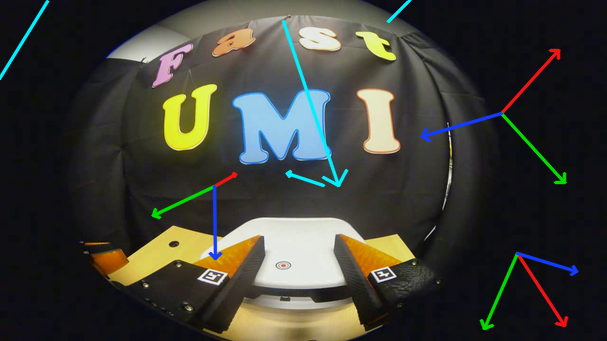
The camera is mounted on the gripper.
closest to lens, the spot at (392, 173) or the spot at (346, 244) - The spot at (346, 244).
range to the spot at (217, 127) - 18.3 inches.
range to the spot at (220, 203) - 21.4 inches.
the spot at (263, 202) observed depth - 21.5 inches.
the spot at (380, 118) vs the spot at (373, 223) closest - The spot at (380, 118).
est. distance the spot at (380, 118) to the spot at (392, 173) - 9.9 inches.
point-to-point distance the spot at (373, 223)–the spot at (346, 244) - 21.6 inches.
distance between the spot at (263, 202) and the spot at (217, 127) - 14.4 inches.
